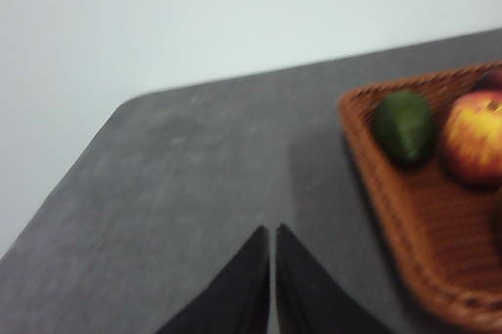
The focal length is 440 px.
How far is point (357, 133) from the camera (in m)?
0.378
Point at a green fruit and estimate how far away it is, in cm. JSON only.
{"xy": [404, 126], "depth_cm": 37.9}
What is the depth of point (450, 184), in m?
0.368
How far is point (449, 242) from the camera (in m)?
0.313
